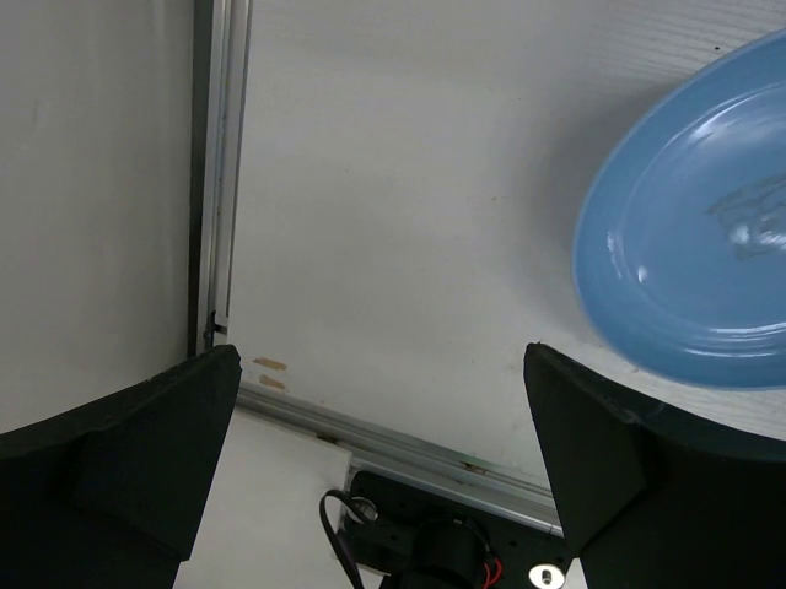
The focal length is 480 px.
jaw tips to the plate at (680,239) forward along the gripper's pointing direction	14.2 centimeters
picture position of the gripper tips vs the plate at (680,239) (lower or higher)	lower
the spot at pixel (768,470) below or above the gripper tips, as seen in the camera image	below
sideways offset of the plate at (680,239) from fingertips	right: 18.9 centimeters
